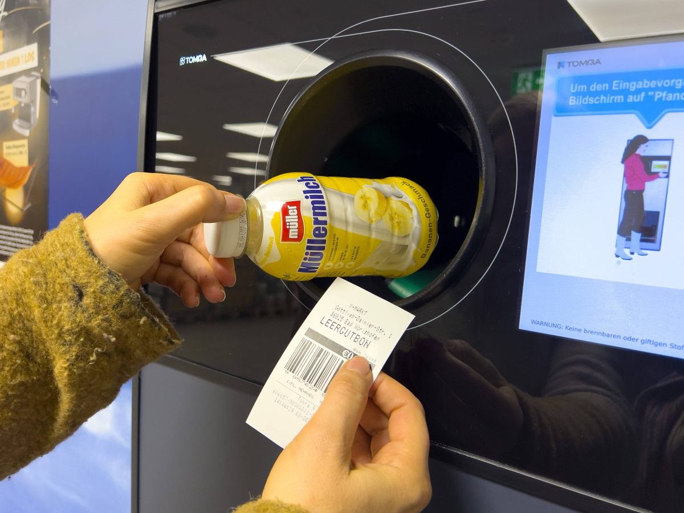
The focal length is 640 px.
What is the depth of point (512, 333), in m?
0.402
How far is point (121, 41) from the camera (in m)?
0.625
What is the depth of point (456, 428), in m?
0.422
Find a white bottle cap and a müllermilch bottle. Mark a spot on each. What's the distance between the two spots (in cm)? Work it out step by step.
White bottle cap: pixel (226, 237), depth ≈ 40.1 cm
Müllermilch bottle: pixel (332, 226), depth ≈ 42.0 cm
Difference across the image ≈ 6.6 cm
Depth difference = 42.0 − 40.1 = 1.9 cm
Total distance = √(difference across the image² + depth difference²) = √(6.6² + 1.9²) = 6.9 cm
